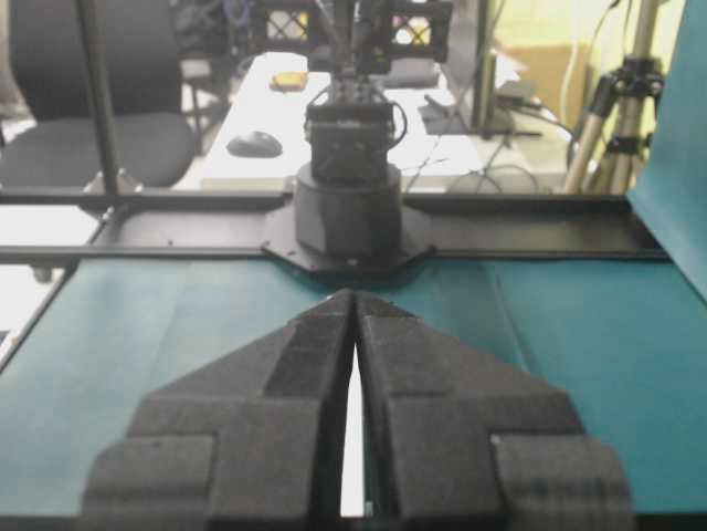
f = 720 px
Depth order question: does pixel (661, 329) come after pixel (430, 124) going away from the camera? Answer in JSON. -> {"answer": false}
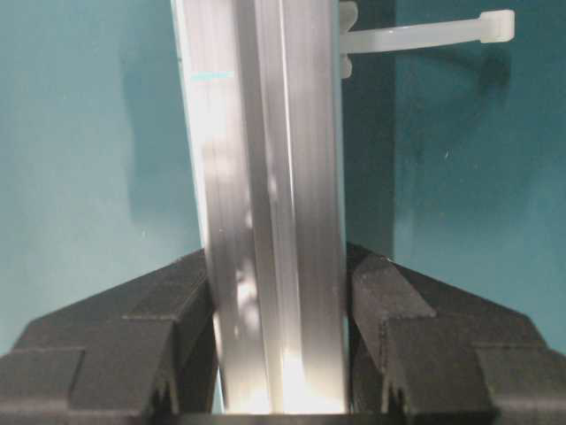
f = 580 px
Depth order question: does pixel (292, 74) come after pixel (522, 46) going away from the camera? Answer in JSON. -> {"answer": false}
